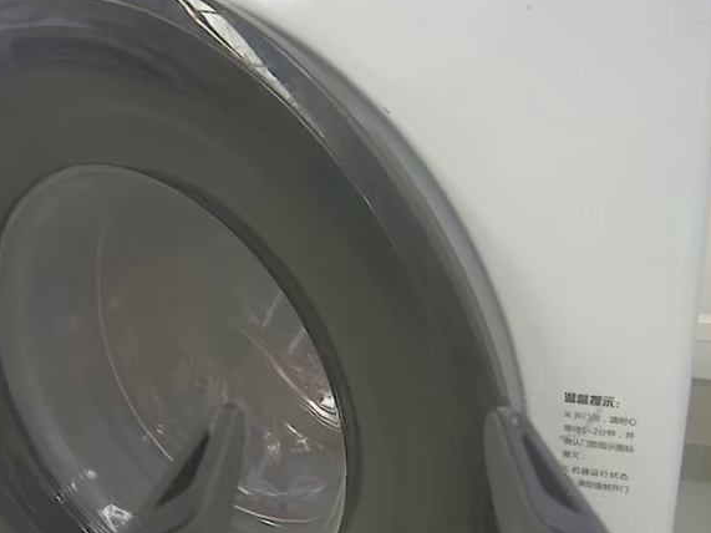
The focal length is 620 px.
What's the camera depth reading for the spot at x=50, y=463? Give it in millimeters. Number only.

445

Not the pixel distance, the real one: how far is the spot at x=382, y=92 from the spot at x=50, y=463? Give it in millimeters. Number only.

376

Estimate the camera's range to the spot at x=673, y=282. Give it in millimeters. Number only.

228

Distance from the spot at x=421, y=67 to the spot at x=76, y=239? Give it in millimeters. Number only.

259

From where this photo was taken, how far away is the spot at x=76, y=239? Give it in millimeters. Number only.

394

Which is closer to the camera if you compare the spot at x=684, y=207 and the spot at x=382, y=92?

spot at x=684, y=207

